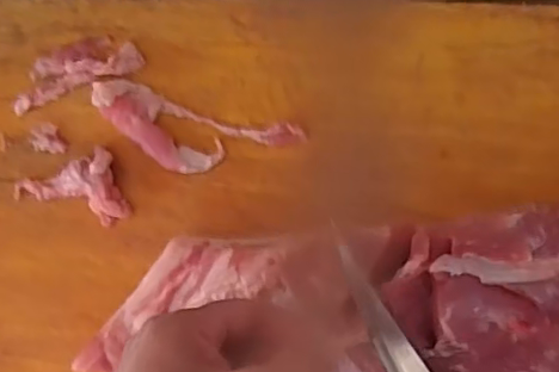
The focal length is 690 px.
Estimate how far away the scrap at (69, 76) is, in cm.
44.8
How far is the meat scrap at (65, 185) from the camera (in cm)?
45.2
